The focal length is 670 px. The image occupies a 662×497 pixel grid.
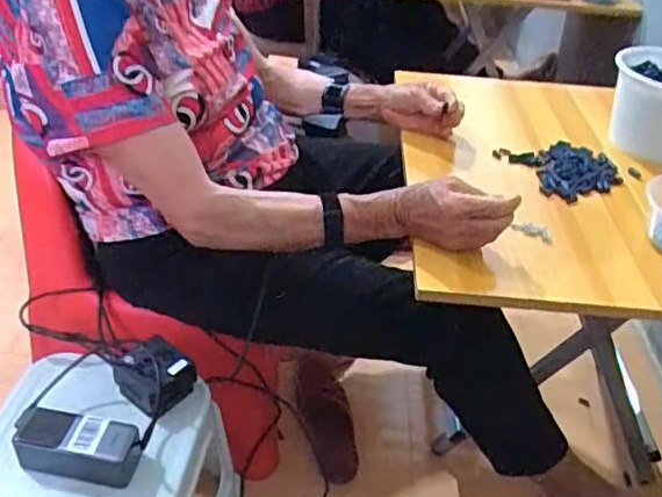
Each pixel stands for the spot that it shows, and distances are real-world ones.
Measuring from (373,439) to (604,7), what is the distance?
120.4 cm

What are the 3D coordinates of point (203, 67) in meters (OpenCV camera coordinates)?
(-0.164, -0.233, 0.865)

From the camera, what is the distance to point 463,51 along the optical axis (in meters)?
2.06

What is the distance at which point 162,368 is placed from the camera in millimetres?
860

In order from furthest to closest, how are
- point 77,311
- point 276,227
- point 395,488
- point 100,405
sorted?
1. point 395,488
2. point 77,311
3. point 100,405
4. point 276,227

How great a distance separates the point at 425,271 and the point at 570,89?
598mm

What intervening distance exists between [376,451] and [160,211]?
596 mm

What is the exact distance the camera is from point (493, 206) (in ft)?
2.34

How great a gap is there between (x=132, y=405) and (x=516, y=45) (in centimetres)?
172.8

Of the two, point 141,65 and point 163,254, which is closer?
point 141,65

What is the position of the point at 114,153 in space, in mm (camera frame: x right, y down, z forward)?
(-259, -113, 797)

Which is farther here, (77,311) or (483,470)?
(483,470)

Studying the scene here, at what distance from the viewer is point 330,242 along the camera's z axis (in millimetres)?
811

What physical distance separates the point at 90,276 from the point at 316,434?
1.518ft

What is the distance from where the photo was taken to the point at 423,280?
28.49 inches

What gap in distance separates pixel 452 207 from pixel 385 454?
60.1cm

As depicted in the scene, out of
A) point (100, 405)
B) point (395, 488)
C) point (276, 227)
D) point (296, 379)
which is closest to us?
point (276, 227)

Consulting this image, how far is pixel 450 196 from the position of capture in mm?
725

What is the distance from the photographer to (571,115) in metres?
1.18

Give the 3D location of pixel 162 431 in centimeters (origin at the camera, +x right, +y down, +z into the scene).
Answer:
(-21.2, 22.9, 83.2)

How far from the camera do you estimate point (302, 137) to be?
3.544 feet

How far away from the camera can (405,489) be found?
1.10 m

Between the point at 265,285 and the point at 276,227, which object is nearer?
the point at 276,227
